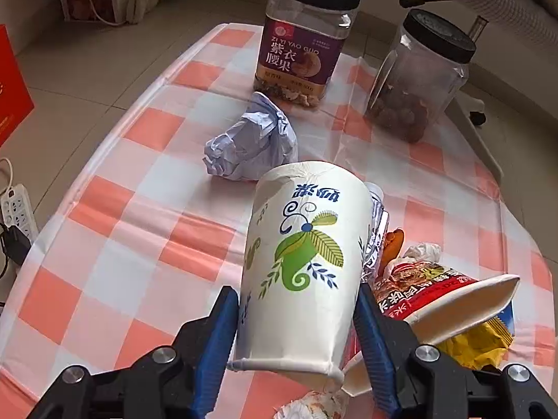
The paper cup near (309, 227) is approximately 4.3 cm in width.
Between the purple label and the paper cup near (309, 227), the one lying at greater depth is the purple label.
